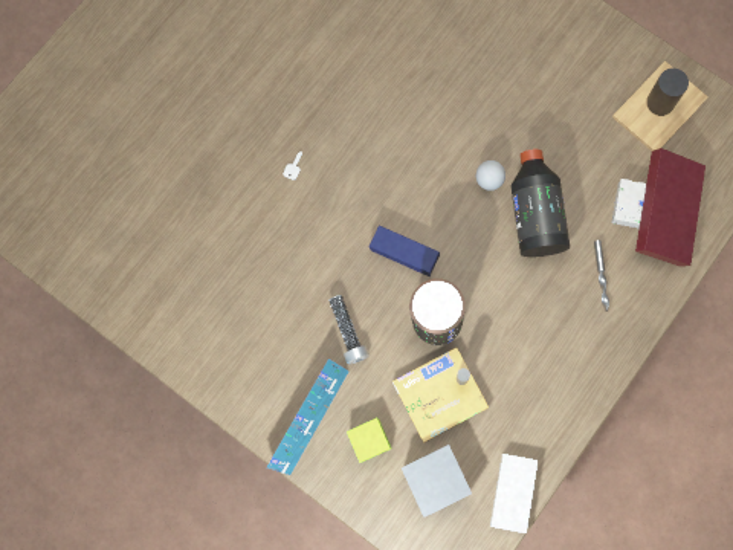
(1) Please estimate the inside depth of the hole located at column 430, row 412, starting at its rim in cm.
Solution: 0.3
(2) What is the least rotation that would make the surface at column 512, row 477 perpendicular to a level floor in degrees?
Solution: 90
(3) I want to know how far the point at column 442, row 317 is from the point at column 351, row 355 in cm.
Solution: 15.1
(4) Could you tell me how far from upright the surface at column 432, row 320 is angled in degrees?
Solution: 89
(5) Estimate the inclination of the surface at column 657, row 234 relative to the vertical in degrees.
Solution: 65
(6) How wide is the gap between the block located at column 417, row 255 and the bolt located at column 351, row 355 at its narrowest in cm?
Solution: 7.2
